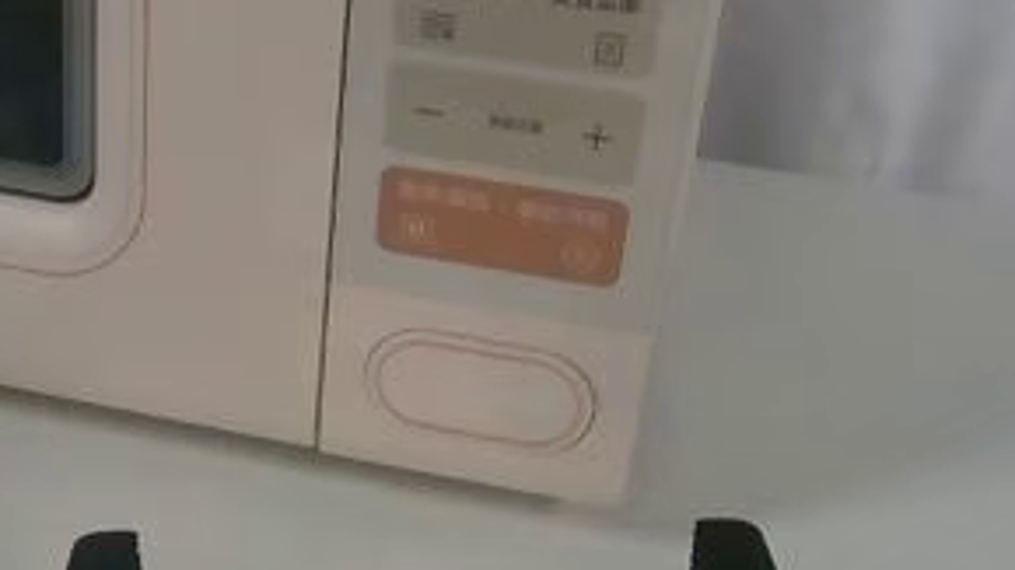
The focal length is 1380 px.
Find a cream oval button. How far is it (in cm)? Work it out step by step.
Position in the image: (449, 382)
Edge pixels: (368, 369), (592, 408)
Size in the image = √((592 - 368)² + (408 - 369)²) = 227 px
Real size ≈ 5.6 cm
Depth = focal length · real size / size in the image = 1380 · 5.6 / 227 = 34.0 cm
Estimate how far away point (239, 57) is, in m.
0.32
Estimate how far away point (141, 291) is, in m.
0.35
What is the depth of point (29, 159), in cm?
35.1
